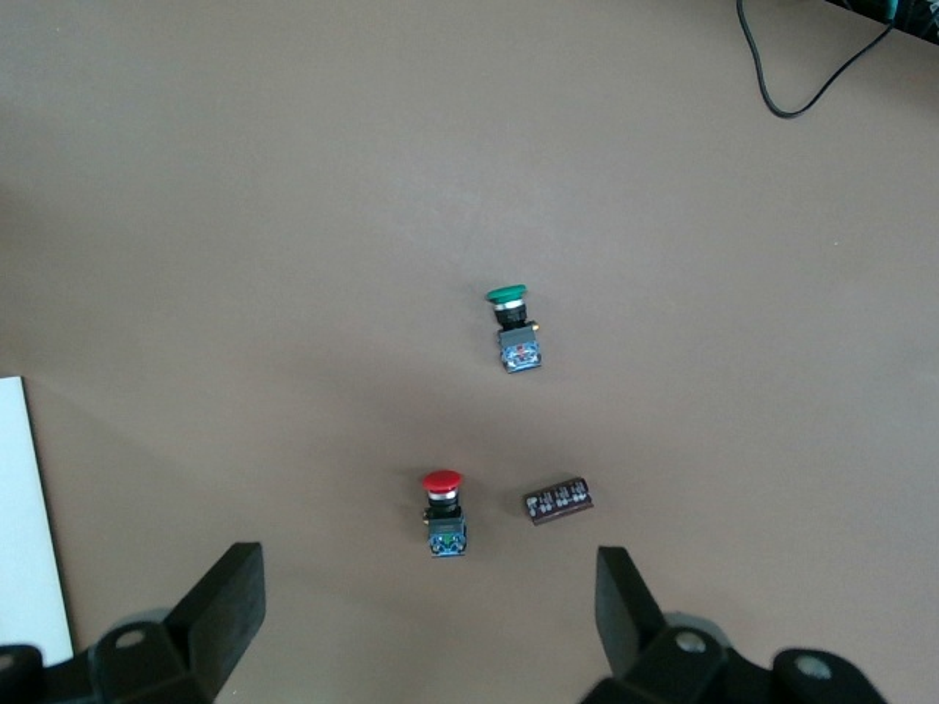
Query: how far forward must the claw go to be level with the red button at (445, 514)
Answer in a sentence.
Result: The red button at (445, 514) is 369 mm ahead.
